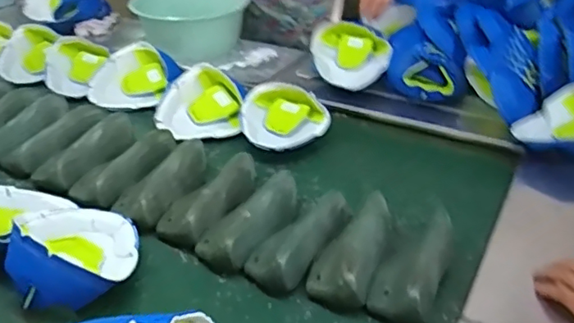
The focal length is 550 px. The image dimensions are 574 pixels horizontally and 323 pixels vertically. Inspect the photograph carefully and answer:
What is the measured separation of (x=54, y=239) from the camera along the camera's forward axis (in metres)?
0.779

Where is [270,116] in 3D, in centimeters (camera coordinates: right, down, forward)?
(-3.5, -9.2, 113.6)

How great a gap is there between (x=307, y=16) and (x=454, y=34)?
0.482m

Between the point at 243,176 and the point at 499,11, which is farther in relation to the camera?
the point at 499,11

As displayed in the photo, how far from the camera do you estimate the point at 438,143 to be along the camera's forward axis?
1131 mm

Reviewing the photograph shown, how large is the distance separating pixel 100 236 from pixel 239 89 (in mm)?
465

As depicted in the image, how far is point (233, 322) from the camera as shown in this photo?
29.19 inches

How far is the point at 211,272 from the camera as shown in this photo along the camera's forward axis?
0.822 meters

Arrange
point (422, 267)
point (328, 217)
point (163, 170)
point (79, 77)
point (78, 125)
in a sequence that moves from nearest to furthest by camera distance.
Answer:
point (422, 267) < point (328, 217) < point (163, 170) < point (78, 125) < point (79, 77)

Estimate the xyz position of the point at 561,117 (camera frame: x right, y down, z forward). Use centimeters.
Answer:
(53.4, -8.5, 107.4)

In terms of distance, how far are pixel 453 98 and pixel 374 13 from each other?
10.89 inches

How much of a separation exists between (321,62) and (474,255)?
62.4cm

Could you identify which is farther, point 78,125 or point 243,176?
point 78,125

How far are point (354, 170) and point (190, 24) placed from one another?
0.664 metres

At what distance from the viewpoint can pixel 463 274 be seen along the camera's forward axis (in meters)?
0.786

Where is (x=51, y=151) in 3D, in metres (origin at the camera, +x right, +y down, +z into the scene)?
(-0.441, -0.019, 1.032)

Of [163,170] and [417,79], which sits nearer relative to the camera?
[163,170]

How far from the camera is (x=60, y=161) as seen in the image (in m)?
0.967

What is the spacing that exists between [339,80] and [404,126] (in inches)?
7.77

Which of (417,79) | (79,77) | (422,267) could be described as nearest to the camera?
(422,267)

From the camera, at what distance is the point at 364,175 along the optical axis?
1031 mm

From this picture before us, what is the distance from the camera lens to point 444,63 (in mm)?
1205

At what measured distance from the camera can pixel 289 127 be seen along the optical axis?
1127 millimetres
